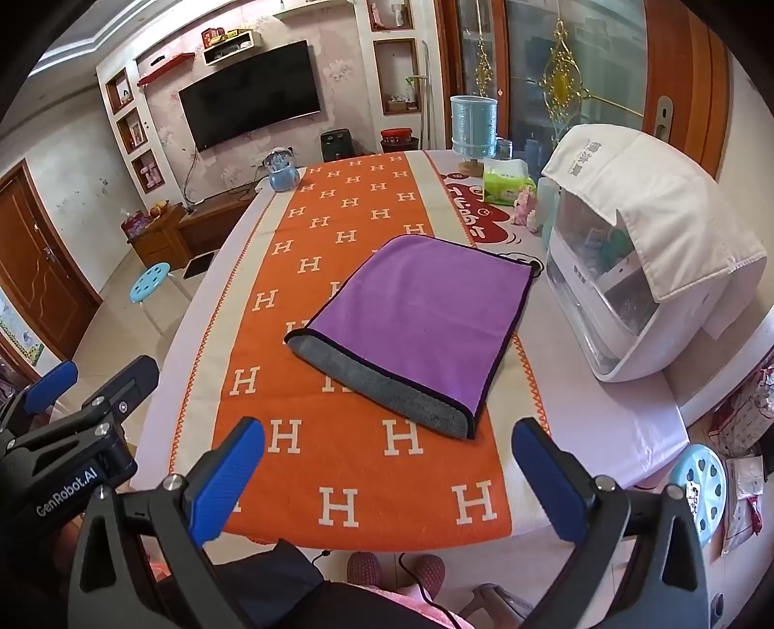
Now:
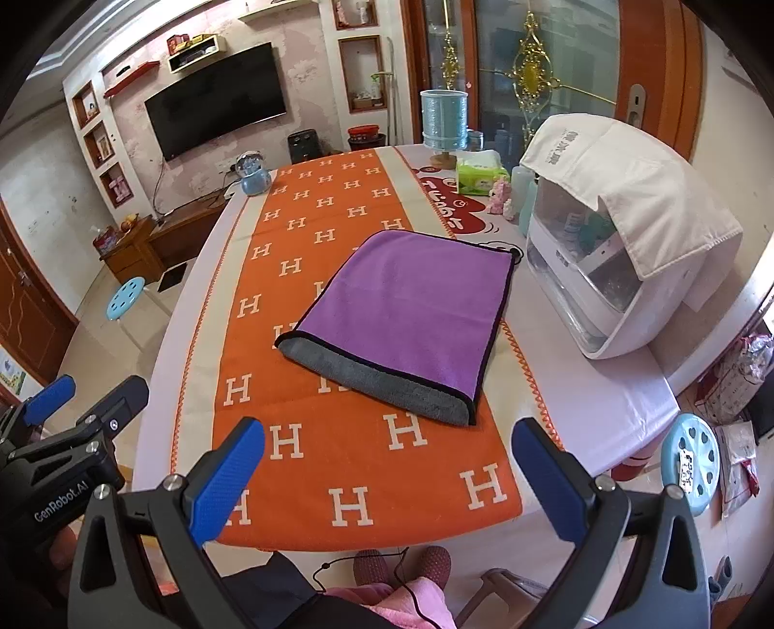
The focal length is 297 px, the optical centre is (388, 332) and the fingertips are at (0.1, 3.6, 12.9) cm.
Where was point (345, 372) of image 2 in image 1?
[350, 374]
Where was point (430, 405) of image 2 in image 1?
[430, 414]
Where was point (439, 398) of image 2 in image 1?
[440, 409]
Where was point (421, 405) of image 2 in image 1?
[421, 413]
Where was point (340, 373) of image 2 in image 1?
[345, 374]
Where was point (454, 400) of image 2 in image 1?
[454, 412]
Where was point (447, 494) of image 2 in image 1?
[436, 506]
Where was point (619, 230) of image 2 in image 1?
[637, 248]
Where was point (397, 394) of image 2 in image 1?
[398, 400]
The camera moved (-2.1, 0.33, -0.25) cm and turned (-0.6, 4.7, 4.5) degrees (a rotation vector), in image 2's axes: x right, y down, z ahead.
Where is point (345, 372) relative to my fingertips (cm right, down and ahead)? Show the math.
In image 1: (350, 374)
Lens distortion: small
Without the rotation = (350, 374) rotated by (0.6, -4.7, -4.5) degrees = (328, 375)
Disparity in x = 328 - 345 = -17 px
Pixels from centre = 328 - 388 = -60 px
Depth = (focal length * move right - pixels from centre * move ahead) / disparity = (297 * (-2.1) - (-60) * (-0.25)) / (-17) = (-623.7 - 15) / (-17) = -638.7 / (-17) = 37.6 cm
Right of the camera = (x - centre x) * depth / focal length = (345 - 388) * 37.6 / 297 = -5.4 cm
Down from the camera = (y - centre y) * depth / focal length = (372 - 332) * 37.6 / 297 = 5.1 cm
Offset = (right, down, depth) - fingertips = (-5.4, 5.1, 37.6) - (0.1, 3.6, 12.9) = (-5.5, 1.5, 24.7) cm
If I closed now, would that point be between the fingertips? no
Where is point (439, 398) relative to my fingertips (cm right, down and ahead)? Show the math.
In image 1: (440, 409)
Lens distortion: small
Without the rotation = (440, 409) rotated by (0.6, -4.7, -4.5) degrees = (421, 402)
Disparity in x = 421 - 439 = -18 px
Pixels from centre = 421 - 388 = 33 px
Depth = (focal length * move right - pixels from centre * move ahead) / disparity = (297 * (-2.1) - 33 * (-0.25)) / (-18) = (-623.7 - (-8.25)) / (-18) = -615.45 / (-18) = 34.2 cm
Right of the camera: about 6.1 cm
Down from the camera: about 7.9 cm
Offset = (right, down, depth) - fingertips = (6.1, 7.9, 34.2) - (0.1, 3.6, 12.9) = (6.0, 4.3, 21.3) cm
If I closed now, would that point be between the fingertips? no
